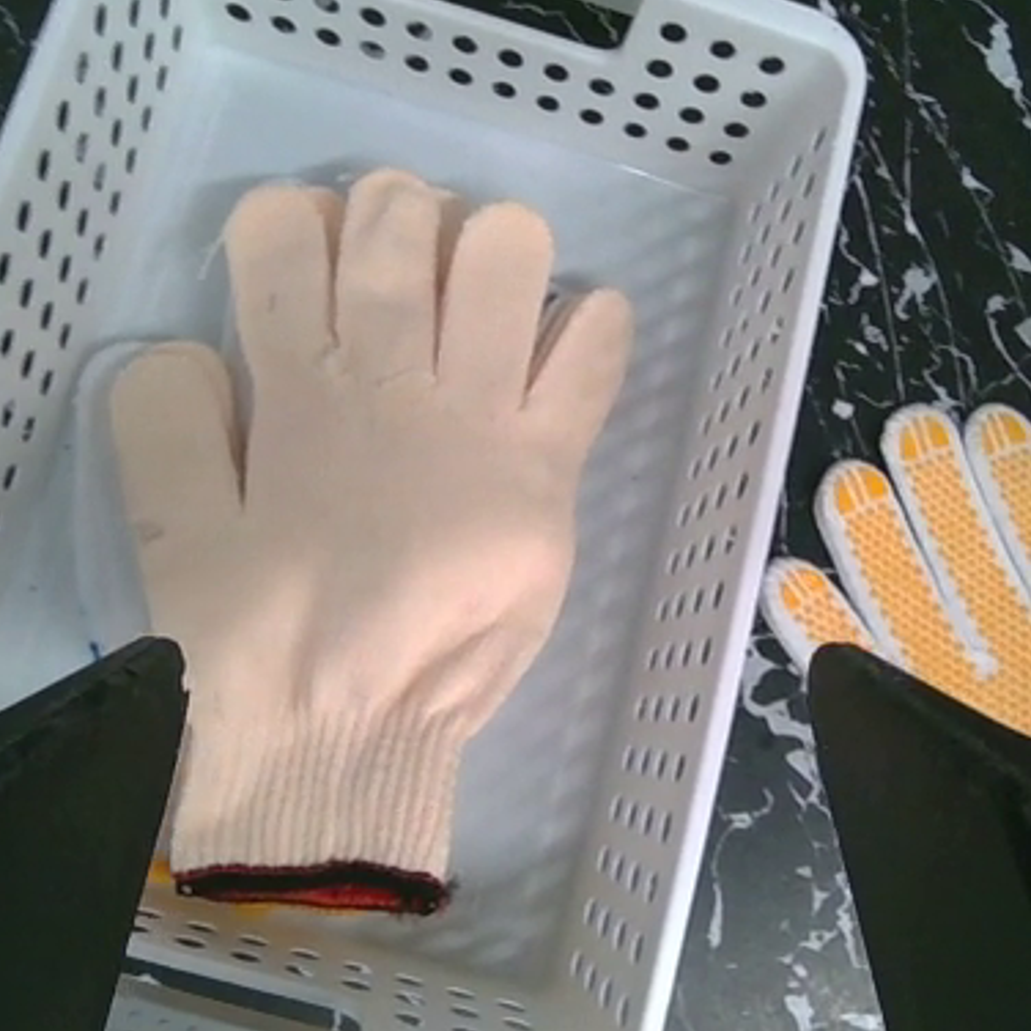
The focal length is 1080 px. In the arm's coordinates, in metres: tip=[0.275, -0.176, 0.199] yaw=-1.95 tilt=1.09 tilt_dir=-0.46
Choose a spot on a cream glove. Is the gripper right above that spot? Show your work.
Cream glove: pixel (360, 574)
Spot straight below the gripper: (425, 715)
Gap right in the image ≈ -0.019 m
Gap up in the image ≈ 0.039 m
Image right, in the arm's axes = (cos(yaw), sin(yaw)) = (cos(-1.95), sin(-1.95)) = (-0.370, -0.929)
Image up, in the arm's axes = (-sin(yaw), cos(yaw)) = (0.929, -0.370)
Move = gap right × image right + gap up × image up = -0.019 × (-0.370, -0.929) + 0.039 × (0.929, -0.370) = (0.043, 0.003) m
Goal = tip + move = (0.275, -0.176) + (0.043, 0.003) = (0.318, -0.173) m
Length of the move = √(0.043² + 0.003²) = 0.043 m
Lined up (within 0.02 m)? 0.043 ≥ 0.02, so no
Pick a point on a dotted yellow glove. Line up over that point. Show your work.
Dotted yellow glove: pixel (963, 555)
Spot straight below the gripper: (425, 715)
Gap right in the image ≈ 0.177 m
Gap up in the image ≈ 0.055 m
Image right, in the arm's axes = (cos(yaw), sin(yaw)) = (cos(-1.95), sin(-1.95)) = (-0.370, -0.929)
Image up, in the arm's axes = (-sin(yaw), cos(yaw)) = (0.929, -0.370)
Move = gap right × image right + gap up × image up = 0.177 × (-0.370, -0.929) + 0.055 × (0.929, -0.370) = (-0.014, -0.185) m
Goal = tip + move = (0.275, -0.176) + (-0.014, -0.185) = (0.261, -0.361) m
Length of the move = √((-0.014)² + (-0.185)²) = 0.186 m
Lined up already (within 0.02 m)? 0.186 ≥ 0.02, so no
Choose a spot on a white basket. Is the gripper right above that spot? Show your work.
White basket: pixel (226, 47)
Spot straight below the gripper: (425, 715)
Gap right in the image ≈ -0.069 m
Gap up in the image ≈ 0.219 m
Image right, in the arm's axes = (cos(yaw), sin(yaw)) = (cos(-1.95), sin(-1.95)) = (-0.370, -0.929)
Image up, in the arm's axes = (-sin(yaw), cos(yaw)) = (0.929, -0.370)
Move = gap right × image right + gap up × image up = -0.069 × (-0.370, -0.929) + 0.219 × (0.929, -0.370) = (0.229, -0.017) m
Goal = tip + move = (0.275, -0.176) + (0.229, -0.017) = (0.504, -0.193) m
Length of the move = √(0.229² + (-0.017)²) = 0.230 m
Lined up (within 0.02 m)? 0.230 ≥ 0.02, so no
